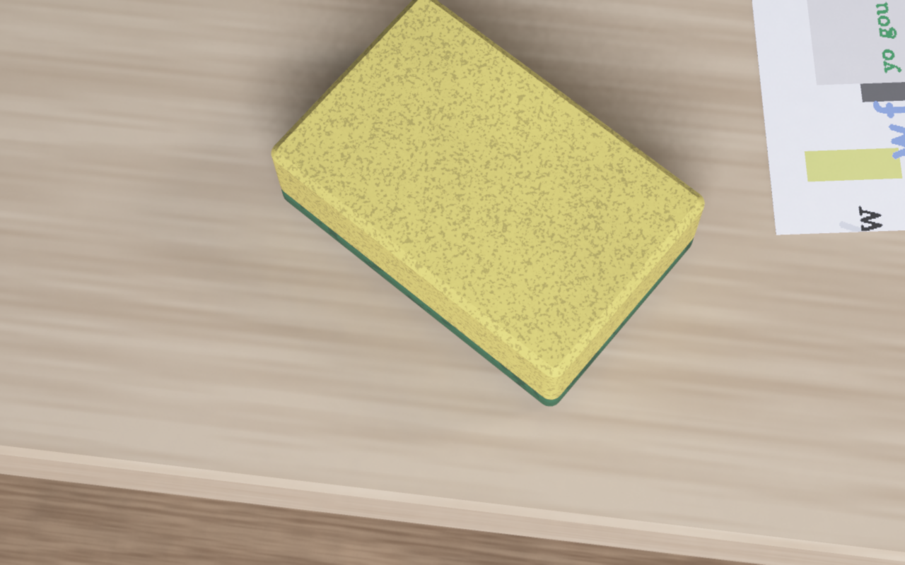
From where this photo was taken, how far away is the sponge located at [487, 197]? Roughly is fine.
=> Approx. 44 centimetres.
Is it the case that the point at [57, 557] lies farther from the camera than the point at [544, 142]?
=> Yes.
Let me know the depth of the point at [481, 153]. Roughly is fine.
=> Approx. 44 centimetres.
Work out how far the sponge located at [487, 197] is from the point at [877, 189]. Roughly is fine.
=> Approx. 11 centimetres.
Let me check the distance from the point at [352, 141] to the point at [544, 142]. Roughly is fine.
=> Approx. 5 centimetres.
Give me the depth of the point at [877, 189]. Roughly is fine.
=> Approx. 47 centimetres.
